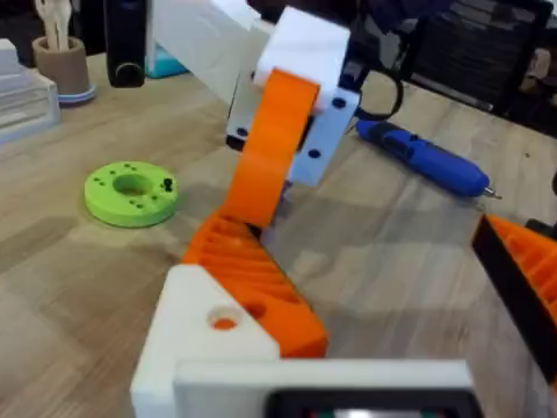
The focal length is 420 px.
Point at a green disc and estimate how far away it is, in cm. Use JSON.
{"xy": [131, 186], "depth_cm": 43.3}
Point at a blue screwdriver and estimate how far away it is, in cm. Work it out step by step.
Pixel: (458, 175)
Endpoints: (356, 124), (500, 196)
Span in the image = √((500 − 356)² + (196 − 124)²) = 161 px
Physical span ≈ 22.9 cm
Depth = focal length × physical span / span in the image = 420 × 22.9 / 161 = 59.7 cm
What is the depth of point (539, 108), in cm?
167.4
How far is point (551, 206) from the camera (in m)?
0.608
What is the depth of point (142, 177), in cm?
43.0
